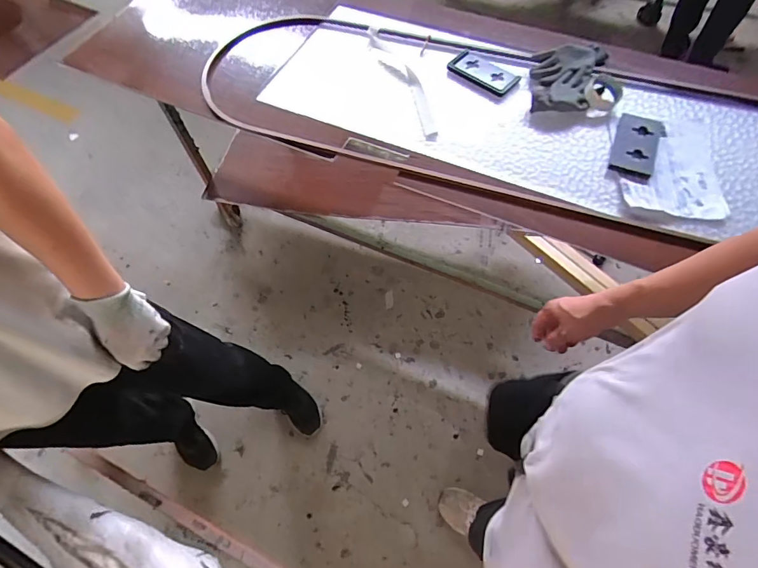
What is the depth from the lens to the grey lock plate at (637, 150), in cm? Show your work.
Edges: (645, 117), (629, 175)
Real span across the line of sight ≈ 13.6 cm
Span in pixels = √((645 − 629)² + (175 − 117)²) = 60 px
Focal length ≈ 430 px
Distance from the camera = focal length × real span / span in pixels = 430 × 13.6 / 60 = 97.5 cm
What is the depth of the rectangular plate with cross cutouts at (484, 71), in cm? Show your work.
Edges: (454, 57), (513, 88)
Real span across the line of sight ≈ 17.2 cm
Span in pixels = √((513 − 454)² + (88 − 57)²) = 67 px
Distance from the camera = focal length × real span / span in pixels = 430 × 17.2 / 67 = 110.4 cm
